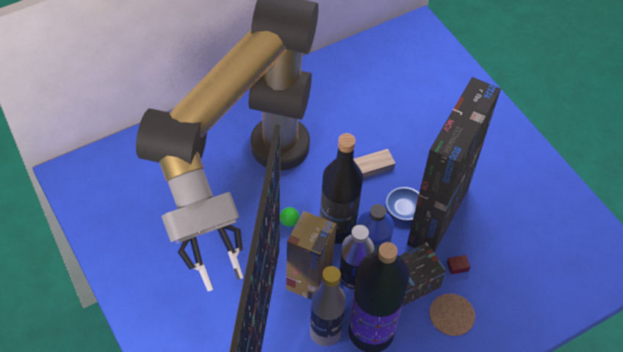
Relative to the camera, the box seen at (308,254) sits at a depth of 1.59 m.
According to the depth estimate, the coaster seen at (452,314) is 1.72 m from the camera.
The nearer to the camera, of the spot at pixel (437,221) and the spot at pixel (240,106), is the spot at pixel (437,221).
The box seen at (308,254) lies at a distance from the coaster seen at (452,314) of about 0.33 m.
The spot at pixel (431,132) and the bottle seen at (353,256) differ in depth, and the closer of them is the bottle seen at (353,256).
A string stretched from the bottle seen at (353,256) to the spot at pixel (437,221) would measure 0.18 m.
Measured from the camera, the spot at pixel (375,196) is 1.87 m away.
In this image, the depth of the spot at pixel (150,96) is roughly 1.92 m.
